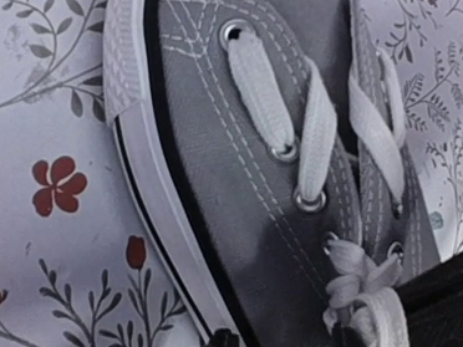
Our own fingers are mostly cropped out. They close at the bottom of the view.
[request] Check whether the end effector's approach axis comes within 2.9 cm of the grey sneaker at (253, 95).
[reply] No.
